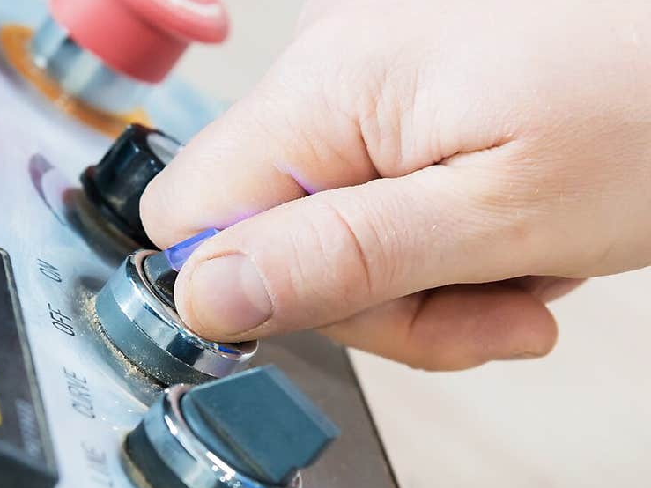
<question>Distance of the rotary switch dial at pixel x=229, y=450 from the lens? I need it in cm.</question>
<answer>29.8 cm</answer>
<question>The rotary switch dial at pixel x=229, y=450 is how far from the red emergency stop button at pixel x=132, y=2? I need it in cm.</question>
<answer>15.9 cm</answer>
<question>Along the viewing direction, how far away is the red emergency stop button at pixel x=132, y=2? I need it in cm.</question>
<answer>41.9 cm</answer>
